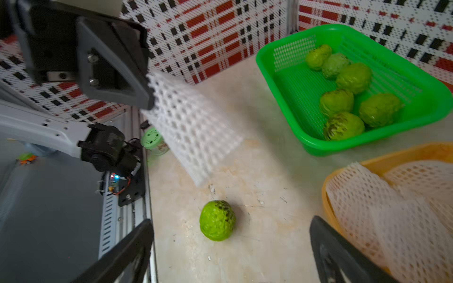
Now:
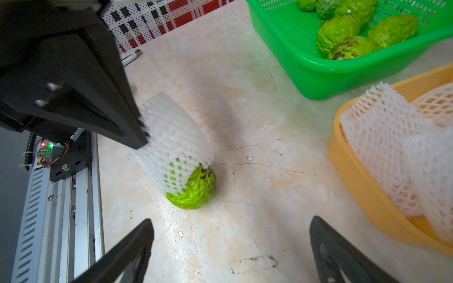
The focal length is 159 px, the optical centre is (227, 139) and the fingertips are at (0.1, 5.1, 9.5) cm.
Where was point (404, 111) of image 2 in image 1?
[374, 186]
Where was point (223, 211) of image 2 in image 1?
[240, 243]
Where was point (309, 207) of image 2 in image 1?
[305, 248]
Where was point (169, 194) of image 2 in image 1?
[202, 226]
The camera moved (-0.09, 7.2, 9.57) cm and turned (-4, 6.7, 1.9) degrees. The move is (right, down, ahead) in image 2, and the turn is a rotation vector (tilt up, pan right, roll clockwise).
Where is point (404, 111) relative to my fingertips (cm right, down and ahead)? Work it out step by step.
Same point in image 1: (374, 186)
Lens distortion: small
Without the rotation = (374, 186) rotated by (4, -6.7, -1.9) degrees = (342, 166)
Parallax in x = 342 - 404 = -62 px
Pixels from centre = 342 - 227 = 115 px
Depth = (focal length * move right - pixels from centre * move ahead) / parallax = (159 * (-0.09) - 115 * 9.57) / (-62) = (-14.31 - 1100.55) / (-62) = -1114.86 / (-62) = 18.0 cm
Right of the camera: about 20.0 cm
Down from the camera: about -2.9 cm
From the fingertips = (right, down, depth) - fingertips = (20.0, -2.9, 18.0) - (0.1, 5.1, 9.5) = (19.9, -8.0, 8.5) cm
Between the fingers? no
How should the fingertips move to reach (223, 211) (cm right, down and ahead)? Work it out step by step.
Same point in image 1: (240, 243)
Lens distortion: small, but non-square pixels can throw off triangulation
Estimated depth: about 22.6 cm
Right of the camera: about -0.6 cm
Down from the camera: about 9.6 cm
From the fingertips = (right, down, depth) - fingertips = (-0.6, 9.6, 22.6) - (0.1, 5.1, 9.5) = (-0.7, 4.5, 13.1) cm
Between the fingers? no
